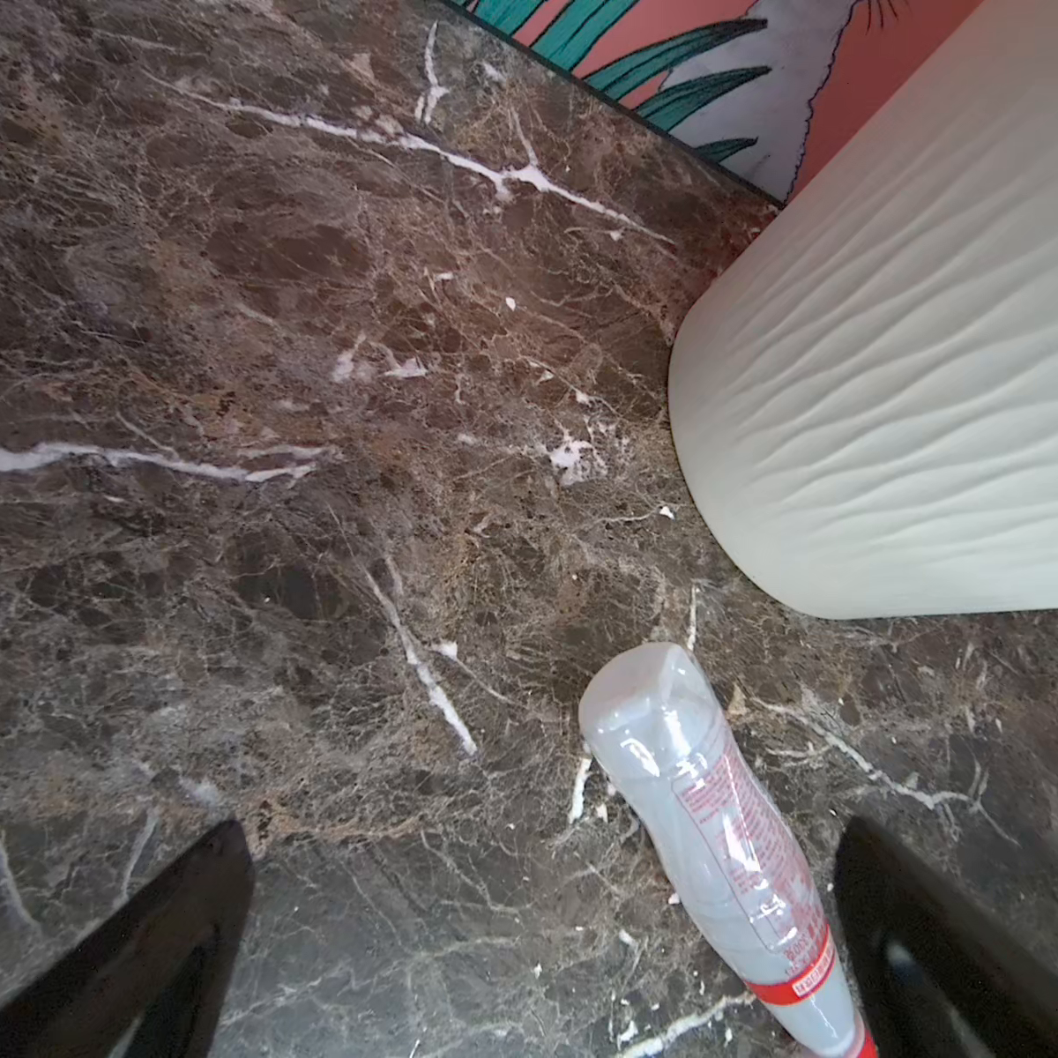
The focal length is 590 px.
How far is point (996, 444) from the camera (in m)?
0.20
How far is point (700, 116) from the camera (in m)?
0.44
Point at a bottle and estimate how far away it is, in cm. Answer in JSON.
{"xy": [652, 721], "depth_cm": 21.9}
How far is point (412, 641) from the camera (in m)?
0.25
